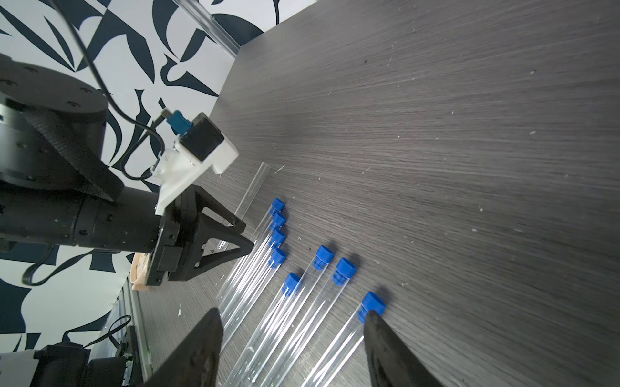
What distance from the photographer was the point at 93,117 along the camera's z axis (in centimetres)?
15.1

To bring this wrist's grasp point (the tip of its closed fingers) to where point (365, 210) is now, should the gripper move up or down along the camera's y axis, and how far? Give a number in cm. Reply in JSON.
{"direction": "up", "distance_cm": 3.7}

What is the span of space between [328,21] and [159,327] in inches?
24.09

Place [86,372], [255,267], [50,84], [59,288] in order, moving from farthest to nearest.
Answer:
[59,288], [86,372], [255,267], [50,84]

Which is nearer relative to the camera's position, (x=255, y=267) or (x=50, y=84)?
(x=50, y=84)

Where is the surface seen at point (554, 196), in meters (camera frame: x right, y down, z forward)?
(0.153, 0.001, 0.129)

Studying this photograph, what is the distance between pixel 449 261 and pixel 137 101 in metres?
0.756

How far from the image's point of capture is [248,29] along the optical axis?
619 millimetres

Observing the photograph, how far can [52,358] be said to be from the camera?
1.095 ft

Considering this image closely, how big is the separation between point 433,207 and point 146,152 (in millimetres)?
720

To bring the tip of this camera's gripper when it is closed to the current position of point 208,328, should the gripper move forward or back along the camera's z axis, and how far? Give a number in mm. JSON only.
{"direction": "back", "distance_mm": 22}

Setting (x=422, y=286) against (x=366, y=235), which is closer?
(x=422, y=286)

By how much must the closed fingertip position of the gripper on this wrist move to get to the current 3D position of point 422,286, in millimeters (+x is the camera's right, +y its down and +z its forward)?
(90, 12, 63)

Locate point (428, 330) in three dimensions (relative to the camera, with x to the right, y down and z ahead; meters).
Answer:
(0.089, 0.086, 0.148)

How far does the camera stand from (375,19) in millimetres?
301

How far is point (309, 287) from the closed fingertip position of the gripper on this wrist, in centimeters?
13.6

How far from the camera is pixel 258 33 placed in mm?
623

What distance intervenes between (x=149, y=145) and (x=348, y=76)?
599 mm

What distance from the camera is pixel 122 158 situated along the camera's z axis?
23.31 inches

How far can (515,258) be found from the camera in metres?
0.131

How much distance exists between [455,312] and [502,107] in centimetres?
14.4

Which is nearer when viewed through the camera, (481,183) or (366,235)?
(481,183)

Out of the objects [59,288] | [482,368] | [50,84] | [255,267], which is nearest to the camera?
[482,368]

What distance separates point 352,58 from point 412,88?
0.401ft

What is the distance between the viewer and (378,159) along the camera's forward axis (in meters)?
0.220

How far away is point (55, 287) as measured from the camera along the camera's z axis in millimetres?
552

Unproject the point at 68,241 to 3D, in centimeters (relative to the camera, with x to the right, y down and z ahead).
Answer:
(-19.0, 3.5, 17.8)
